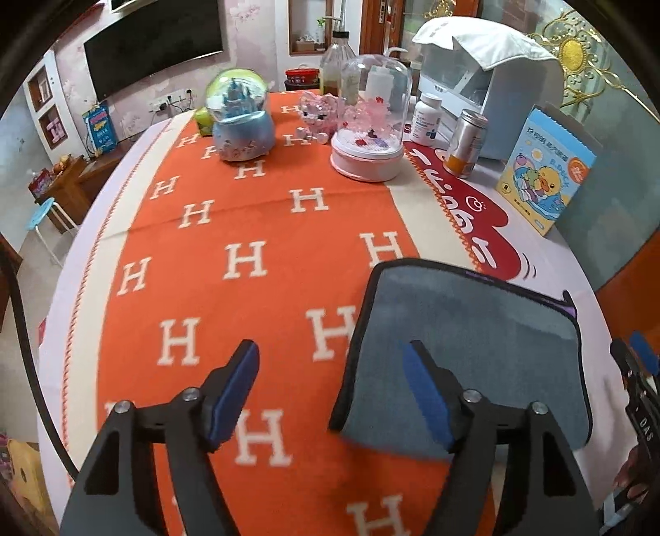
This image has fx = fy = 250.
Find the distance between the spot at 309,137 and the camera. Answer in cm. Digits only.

39.4

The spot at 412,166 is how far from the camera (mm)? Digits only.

361

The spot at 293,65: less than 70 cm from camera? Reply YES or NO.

NO

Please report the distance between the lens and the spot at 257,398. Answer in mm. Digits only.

184

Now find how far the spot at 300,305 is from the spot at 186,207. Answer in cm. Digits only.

22.2

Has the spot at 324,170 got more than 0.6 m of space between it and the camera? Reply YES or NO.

NO

